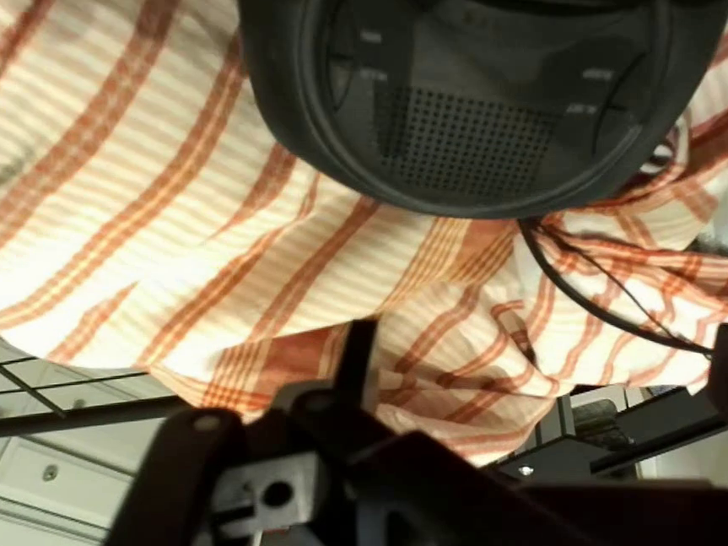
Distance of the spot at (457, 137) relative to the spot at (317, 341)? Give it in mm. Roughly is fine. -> 124
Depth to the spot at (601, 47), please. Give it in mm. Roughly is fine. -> 160
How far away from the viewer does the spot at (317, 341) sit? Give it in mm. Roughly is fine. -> 271
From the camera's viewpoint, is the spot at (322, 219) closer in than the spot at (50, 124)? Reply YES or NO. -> NO
